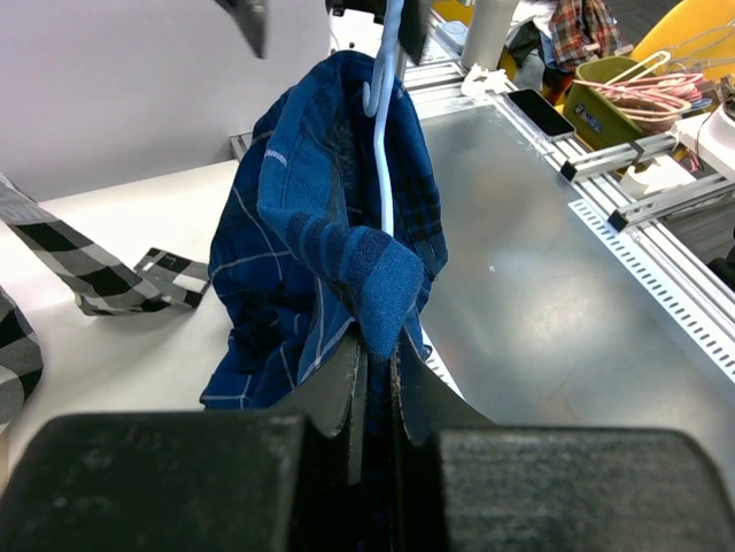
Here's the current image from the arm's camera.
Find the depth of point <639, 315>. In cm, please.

62.7 cm.

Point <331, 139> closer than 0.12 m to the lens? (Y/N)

N.

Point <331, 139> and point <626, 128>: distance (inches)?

57.2 in.

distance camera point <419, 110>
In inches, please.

34.0 in.

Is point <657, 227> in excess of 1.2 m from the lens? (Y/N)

N.

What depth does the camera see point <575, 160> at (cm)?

78.1 cm.

